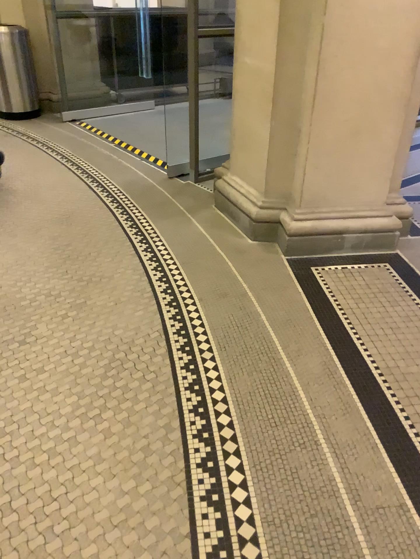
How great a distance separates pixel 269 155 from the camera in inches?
114

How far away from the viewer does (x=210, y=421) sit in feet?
5.83

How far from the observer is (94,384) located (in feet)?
6.34

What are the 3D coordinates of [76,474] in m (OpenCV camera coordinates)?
(-0.45, 0.68, 1.57)

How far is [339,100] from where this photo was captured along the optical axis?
8.27 ft

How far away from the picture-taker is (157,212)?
11.3 feet

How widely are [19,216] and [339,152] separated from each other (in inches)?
88.2

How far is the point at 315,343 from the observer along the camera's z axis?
7.15 feet

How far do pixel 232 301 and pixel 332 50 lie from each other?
1.40 metres

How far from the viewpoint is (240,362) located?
81.2 inches

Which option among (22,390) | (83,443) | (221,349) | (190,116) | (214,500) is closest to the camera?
(214,500)

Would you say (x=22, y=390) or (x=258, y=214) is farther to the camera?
(x=258, y=214)

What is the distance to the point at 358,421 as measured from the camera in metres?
1.78

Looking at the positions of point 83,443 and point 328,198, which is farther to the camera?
point 328,198

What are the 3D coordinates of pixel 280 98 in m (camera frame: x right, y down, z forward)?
(0.41, -1.02, 2.70)

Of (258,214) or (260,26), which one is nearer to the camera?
(260,26)

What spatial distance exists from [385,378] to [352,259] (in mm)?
1069

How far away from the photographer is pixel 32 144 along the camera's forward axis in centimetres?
487

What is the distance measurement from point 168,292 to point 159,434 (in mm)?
949

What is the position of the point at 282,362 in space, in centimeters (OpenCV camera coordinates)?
(33, 40, 206)

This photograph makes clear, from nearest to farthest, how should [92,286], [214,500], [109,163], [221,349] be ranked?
[214,500]
[221,349]
[92,286]
[109,163]

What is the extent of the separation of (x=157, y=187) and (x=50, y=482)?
2.72 meters

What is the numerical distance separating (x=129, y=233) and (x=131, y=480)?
188 cm
